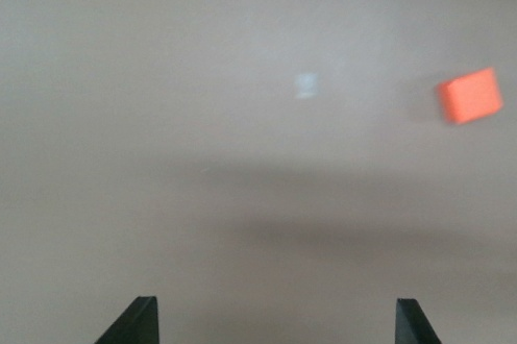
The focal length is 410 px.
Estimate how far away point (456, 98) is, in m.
0.480
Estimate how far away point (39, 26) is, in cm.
51.2
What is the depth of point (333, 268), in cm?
54.6
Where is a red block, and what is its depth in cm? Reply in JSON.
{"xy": [470, 97], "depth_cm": 48.0}
